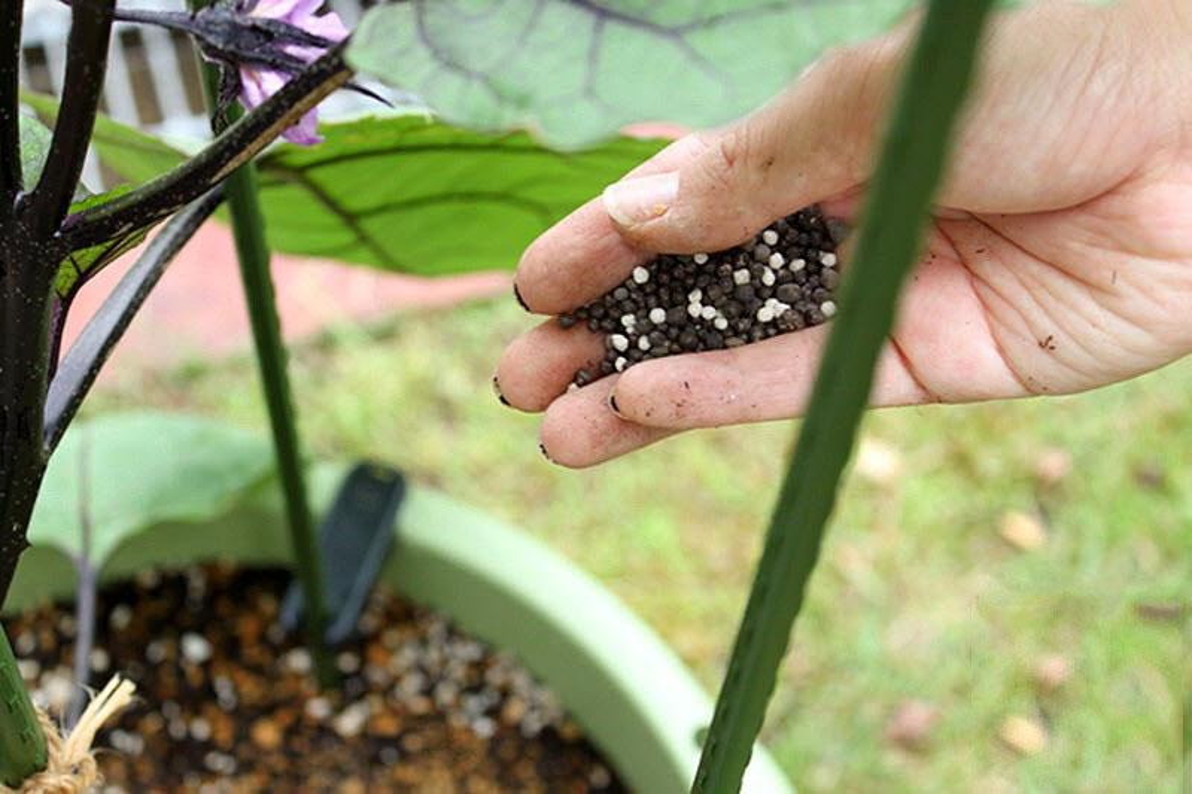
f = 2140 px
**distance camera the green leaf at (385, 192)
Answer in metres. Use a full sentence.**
Measured from the camera, the green leaf at (385, 192) is 0.574 metres away.

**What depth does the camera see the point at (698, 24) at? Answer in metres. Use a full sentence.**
The point at (698, 24) is at a depth of 0.376 metres.

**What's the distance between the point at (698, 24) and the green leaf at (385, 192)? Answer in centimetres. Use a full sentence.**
The actual distance between the point at (698, 24) and the green leaf at (385, 192) is close to 21.2 centimetres.

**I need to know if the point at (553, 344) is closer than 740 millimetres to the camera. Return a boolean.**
True

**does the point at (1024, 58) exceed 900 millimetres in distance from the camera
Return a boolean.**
False

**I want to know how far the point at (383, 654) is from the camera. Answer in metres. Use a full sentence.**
In this image, the depth of the point at (383, 654) is roughly 0.721 metres.

